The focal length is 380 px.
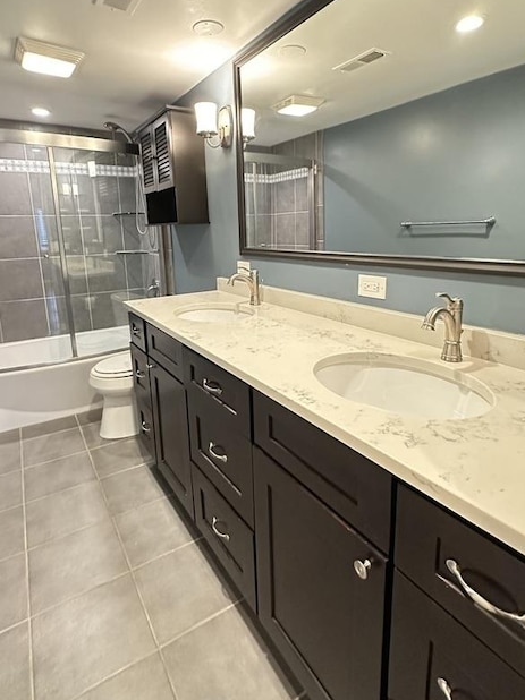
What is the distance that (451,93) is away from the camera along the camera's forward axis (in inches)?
41.6

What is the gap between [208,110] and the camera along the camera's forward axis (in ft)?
6.21

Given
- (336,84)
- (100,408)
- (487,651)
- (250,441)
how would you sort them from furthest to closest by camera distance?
(100,408)
(336,84)
(250,441)
(487,651)

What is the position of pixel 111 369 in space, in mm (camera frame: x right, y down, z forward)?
(-967, 106, 2477)

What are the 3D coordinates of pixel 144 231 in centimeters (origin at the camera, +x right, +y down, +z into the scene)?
(-108, -110, 337)

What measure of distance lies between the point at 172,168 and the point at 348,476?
6.91 ft

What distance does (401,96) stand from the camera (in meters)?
1.19

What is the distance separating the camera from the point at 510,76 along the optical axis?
0.93 metres

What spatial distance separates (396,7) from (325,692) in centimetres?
195

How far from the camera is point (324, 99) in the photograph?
1.47 m

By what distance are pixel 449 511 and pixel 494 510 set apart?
0.07 metres

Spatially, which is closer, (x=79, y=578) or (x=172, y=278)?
(x=79, y=578)

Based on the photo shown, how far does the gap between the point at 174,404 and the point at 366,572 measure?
1072mm

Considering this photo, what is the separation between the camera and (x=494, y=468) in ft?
2.12

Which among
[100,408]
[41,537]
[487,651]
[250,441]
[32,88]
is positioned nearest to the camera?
[487,651]

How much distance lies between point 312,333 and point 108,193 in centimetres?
282

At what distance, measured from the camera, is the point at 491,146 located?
1.00 m

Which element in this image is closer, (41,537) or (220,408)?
(220,408)

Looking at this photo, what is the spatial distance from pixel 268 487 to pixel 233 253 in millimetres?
1487

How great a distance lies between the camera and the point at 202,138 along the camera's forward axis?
223 cm

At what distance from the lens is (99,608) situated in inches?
57.9

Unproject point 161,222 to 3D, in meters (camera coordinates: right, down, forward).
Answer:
(-0.72, -0.93, 2.63)

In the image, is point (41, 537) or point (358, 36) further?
point (41, 537)
